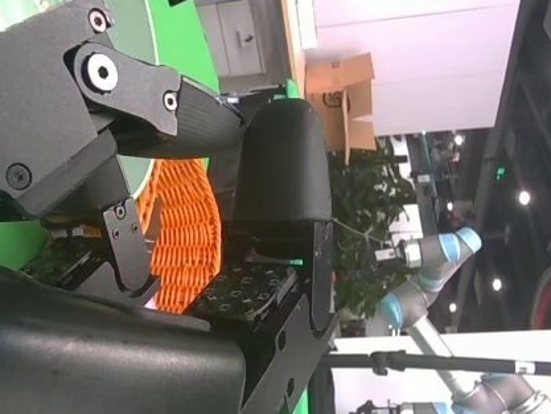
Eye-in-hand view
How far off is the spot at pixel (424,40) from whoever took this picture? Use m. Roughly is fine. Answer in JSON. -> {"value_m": 2.48}
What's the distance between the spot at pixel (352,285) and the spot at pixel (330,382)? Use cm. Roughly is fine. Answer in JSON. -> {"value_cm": 291}
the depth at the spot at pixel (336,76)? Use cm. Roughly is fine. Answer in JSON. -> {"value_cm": 240}
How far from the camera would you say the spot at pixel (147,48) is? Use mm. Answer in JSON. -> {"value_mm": 350}
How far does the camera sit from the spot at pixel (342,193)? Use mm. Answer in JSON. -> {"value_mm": 4628}
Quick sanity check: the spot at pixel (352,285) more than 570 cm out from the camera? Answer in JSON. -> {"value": false}
